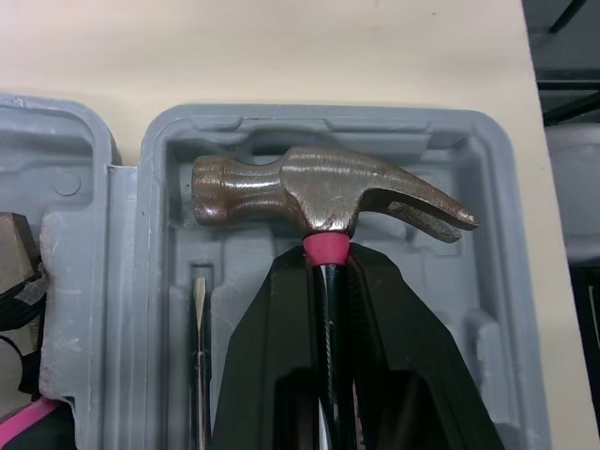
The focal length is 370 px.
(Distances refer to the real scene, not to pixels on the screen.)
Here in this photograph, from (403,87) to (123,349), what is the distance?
14.0cm

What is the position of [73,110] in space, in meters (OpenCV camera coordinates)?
(-0.072, -0.036, 0.117)

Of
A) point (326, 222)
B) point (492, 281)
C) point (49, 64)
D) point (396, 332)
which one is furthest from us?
point (49, 64)

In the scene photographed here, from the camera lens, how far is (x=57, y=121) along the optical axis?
120mm

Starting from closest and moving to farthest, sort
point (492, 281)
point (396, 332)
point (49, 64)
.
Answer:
point (396, 332)
point (492, 281)
point (49, 64)

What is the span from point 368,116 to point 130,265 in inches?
3.53

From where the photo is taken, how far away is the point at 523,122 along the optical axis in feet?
0.489

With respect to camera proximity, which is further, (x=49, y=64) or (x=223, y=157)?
(x=49, y=64)

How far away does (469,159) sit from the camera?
12.8 cm

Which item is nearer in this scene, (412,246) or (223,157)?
(223,157)

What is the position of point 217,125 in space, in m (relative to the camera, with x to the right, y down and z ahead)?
(-0.026, -0.031, 0.117)

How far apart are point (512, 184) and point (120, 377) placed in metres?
0.139

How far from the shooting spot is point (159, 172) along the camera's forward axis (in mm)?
117

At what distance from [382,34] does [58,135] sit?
5.12 inches

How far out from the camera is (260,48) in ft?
0.494

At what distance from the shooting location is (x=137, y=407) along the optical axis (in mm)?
107

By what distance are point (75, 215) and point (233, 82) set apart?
0.077 m

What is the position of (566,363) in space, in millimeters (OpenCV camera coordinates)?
(100, 52, 134)

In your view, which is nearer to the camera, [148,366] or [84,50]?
[148,366]

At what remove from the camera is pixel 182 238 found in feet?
0.393

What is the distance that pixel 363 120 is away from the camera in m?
0.119

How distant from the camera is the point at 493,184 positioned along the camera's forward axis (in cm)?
12.4

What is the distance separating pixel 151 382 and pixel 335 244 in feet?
0.230
